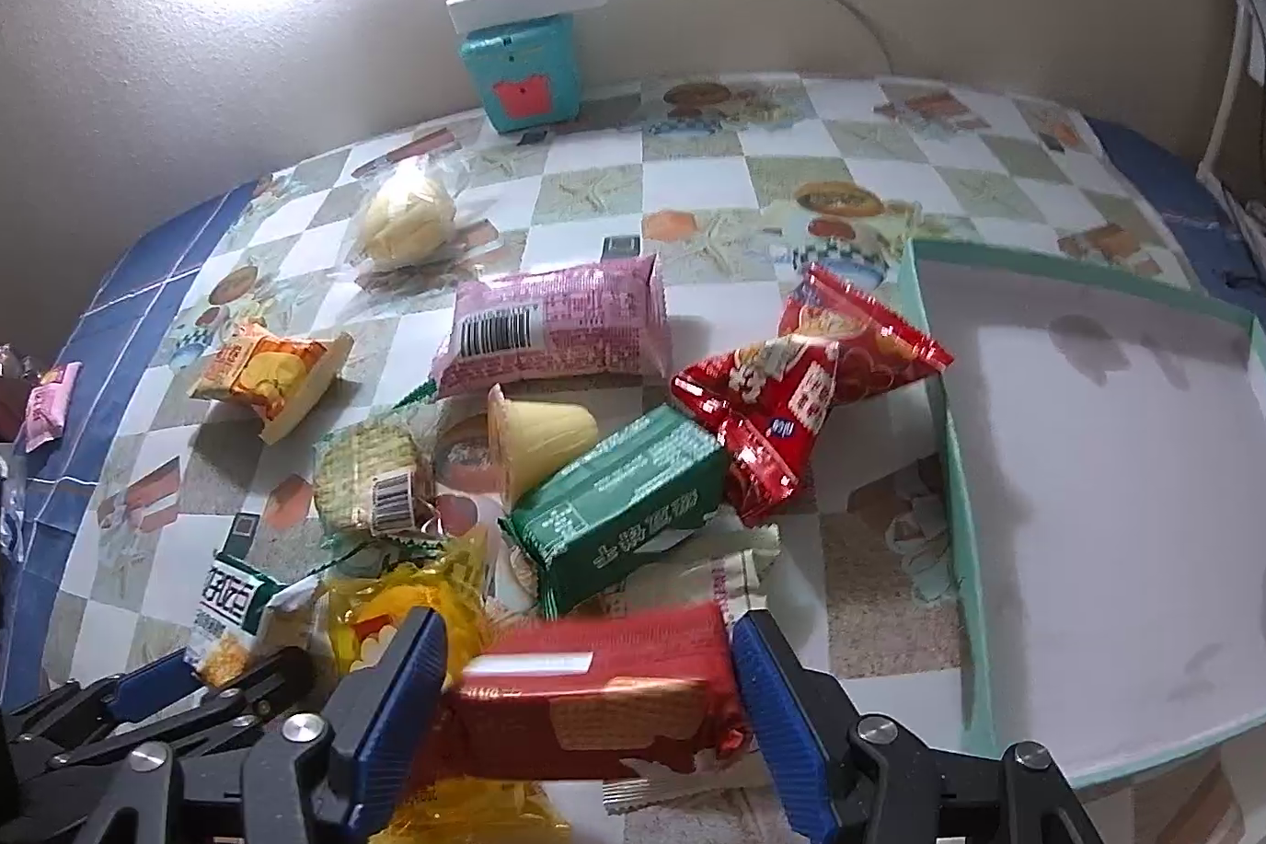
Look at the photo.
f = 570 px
In the real world, how wide is the green box at [652, 480]? No need to be exact. -> 4 centimetres.
Looking at this picture, how long is the green box at [652, 480]? No need to be exact. -> 7 centimetres.
Camera distance of the green box at [652, 480]? No need to be exact. -> 18 centimetres.
